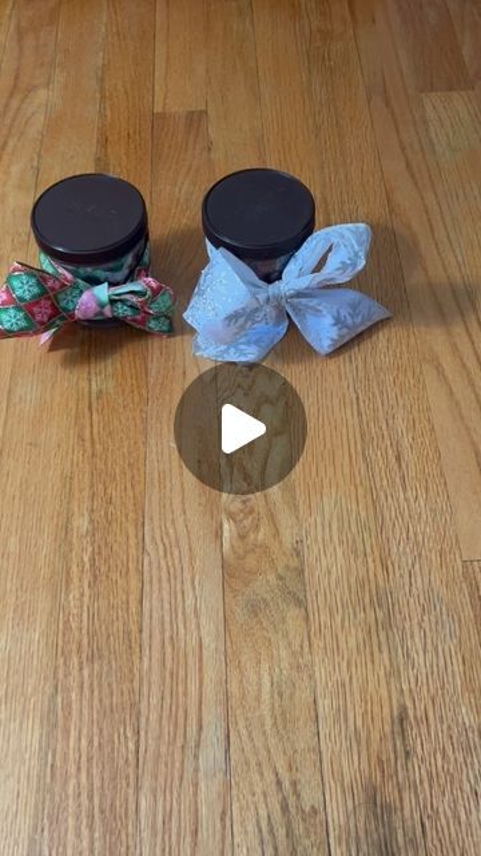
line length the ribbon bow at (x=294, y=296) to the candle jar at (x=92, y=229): 15.1 centimeters
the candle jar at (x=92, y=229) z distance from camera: 88.6 centimeters
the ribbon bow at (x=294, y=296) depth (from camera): 90.3 centimeters
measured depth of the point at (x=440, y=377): 91.0 centimeters
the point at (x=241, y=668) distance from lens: 79.3 centimeters
